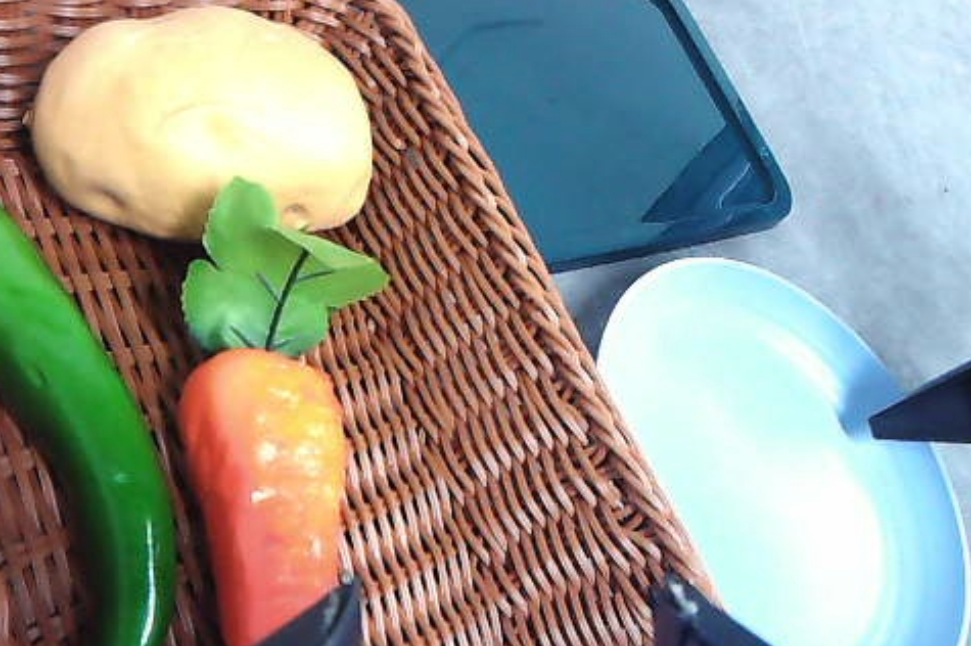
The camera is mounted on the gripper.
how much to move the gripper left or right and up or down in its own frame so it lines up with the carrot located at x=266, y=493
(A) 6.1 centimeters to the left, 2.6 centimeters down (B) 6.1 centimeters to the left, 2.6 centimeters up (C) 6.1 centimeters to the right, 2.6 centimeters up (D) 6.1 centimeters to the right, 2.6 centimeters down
(A)

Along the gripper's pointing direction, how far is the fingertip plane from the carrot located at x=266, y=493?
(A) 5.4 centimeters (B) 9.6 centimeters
(B)

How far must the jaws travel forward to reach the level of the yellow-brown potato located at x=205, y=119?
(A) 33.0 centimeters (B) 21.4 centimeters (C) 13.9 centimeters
(C)

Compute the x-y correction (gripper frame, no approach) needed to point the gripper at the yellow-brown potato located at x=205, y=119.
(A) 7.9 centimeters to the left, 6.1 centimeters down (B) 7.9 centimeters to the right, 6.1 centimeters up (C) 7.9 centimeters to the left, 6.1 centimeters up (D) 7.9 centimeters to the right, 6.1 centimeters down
(C)

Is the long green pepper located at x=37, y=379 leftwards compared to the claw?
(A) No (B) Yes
(B)

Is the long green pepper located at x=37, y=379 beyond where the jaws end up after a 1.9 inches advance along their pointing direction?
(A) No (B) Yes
(B)

